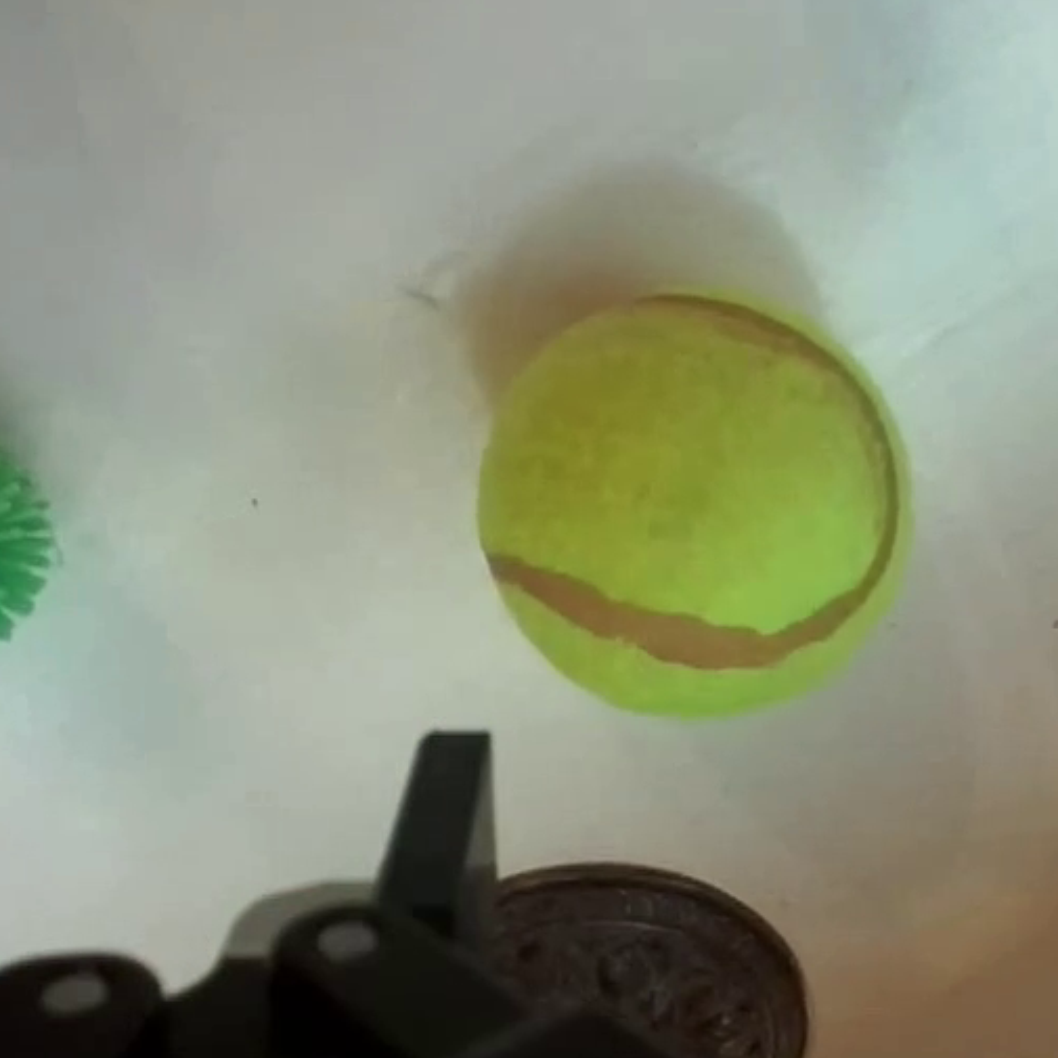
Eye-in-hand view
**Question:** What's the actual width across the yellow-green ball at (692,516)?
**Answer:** 5.7 cm.

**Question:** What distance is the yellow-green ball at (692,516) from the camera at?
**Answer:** 19.3 cm.

